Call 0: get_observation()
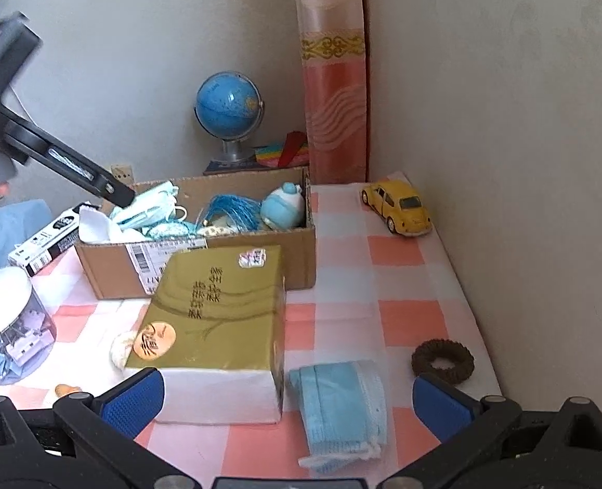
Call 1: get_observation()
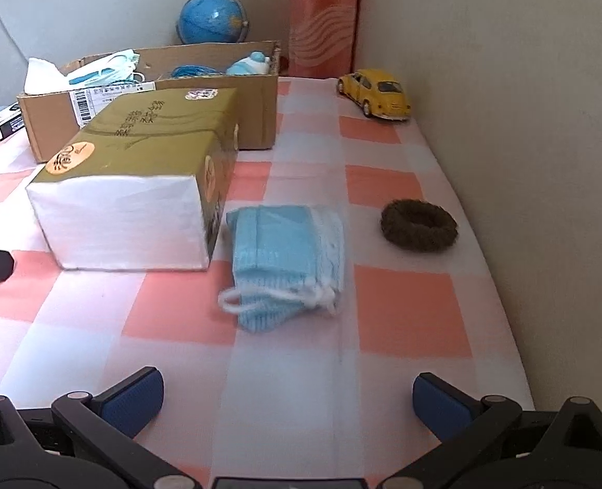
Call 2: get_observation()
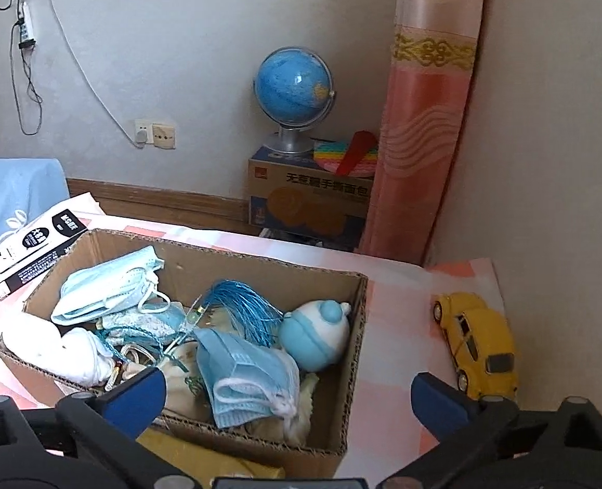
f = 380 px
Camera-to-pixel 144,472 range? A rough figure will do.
approx. 2 in
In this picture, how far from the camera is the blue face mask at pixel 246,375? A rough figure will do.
approx. 7 in
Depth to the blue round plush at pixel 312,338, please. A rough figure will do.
approx. 10 in
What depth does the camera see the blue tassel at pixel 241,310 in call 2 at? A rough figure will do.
approx. 11 in
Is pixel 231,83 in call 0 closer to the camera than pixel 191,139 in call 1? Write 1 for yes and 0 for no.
0
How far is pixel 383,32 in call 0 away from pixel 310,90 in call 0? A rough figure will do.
approx. 10 in
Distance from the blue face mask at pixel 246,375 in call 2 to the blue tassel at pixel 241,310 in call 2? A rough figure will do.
approx. 4 in
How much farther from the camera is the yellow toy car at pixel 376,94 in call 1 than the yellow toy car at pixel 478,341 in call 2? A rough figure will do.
4 in
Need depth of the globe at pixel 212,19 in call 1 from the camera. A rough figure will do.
approx. 37 in
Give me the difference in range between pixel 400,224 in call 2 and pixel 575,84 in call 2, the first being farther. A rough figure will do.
approx. 21 in
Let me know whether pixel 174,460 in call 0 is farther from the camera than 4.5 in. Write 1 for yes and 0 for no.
1
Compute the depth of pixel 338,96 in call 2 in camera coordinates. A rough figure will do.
approx. 42 in
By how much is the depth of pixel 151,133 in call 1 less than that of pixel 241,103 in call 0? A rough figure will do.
35 in
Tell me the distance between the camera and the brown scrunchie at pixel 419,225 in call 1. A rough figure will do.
approx. 9 in
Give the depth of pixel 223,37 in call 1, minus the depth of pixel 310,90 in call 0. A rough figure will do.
5 in
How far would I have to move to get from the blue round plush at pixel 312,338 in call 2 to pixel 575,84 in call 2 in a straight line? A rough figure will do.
approx. 12 in
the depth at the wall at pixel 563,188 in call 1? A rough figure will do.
approx. 6 in
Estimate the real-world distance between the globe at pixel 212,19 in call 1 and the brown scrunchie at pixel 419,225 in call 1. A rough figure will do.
approx. 39 in
